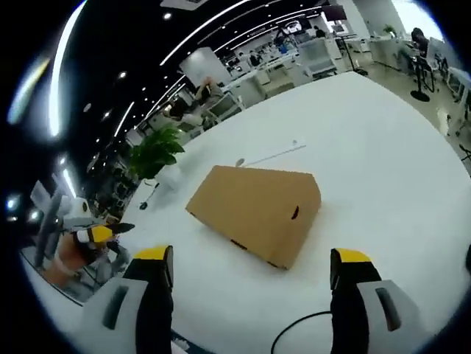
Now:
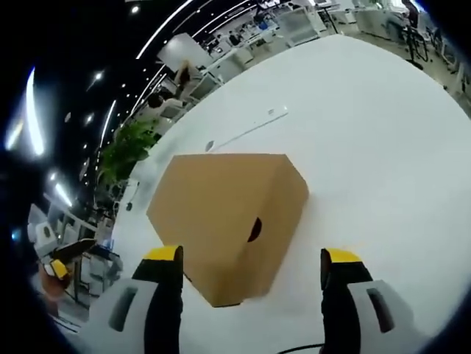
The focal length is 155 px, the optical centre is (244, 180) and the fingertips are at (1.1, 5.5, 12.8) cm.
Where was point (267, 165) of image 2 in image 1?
[297, 181]
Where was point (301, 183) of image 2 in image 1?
[318, 195]
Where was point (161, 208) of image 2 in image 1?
[203, 204]
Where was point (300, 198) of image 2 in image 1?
[317, 204]
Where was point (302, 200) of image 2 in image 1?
[317, 208]
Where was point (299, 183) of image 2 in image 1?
[317, 195]
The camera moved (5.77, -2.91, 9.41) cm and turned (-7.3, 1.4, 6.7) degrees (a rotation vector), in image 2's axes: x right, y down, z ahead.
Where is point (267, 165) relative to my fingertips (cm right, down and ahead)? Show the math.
Match in image 1: (297, 181)
Lens distortion: too large to triangulate
Depth by eye ≈ 14.8 cm
Right of the camera = (x − centre x) × depth / focal length = (267 − 244) × 14.8 / 155 = 2.2 cm
Down from the camera = (y − centre y) × depth / focal length = (165 − 180) × 14.8 / 155 = -1.4 cm
From the fingertips = (right, down, depth) − fingertips = (2.2, -1.4, 14.8) − (1.1, 5.5, 12.8) = (1.1, -6.9, 2.0) cm
Would the fingertips close on that exact spot? no
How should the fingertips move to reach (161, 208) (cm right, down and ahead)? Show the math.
Match in image 1: (203, 204)
Lens distortion: too large to triangulate
Depth by eye ≈ 25.4 cm
Right of the camera ≈ -15.4 cm
Down from the camera ≈ 5.2 cm
From the fingertips = (right, down, depth) − fingertips = (-15.4, 5.2, 25.4) − (1.1, 5.5, 12.8) = (-16.5, -0.3, 12.6) cm
Would the fingertips close on that exact spot? no
